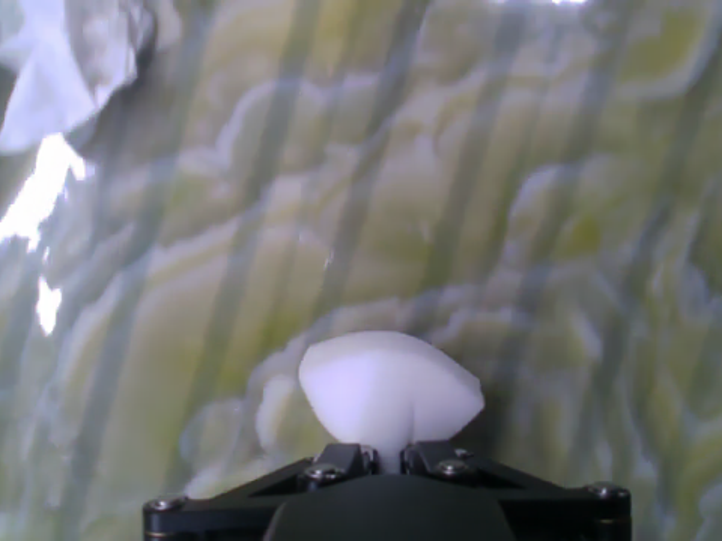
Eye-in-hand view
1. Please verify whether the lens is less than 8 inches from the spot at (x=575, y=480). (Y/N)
N.
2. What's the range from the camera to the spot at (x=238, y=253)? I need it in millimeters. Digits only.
284
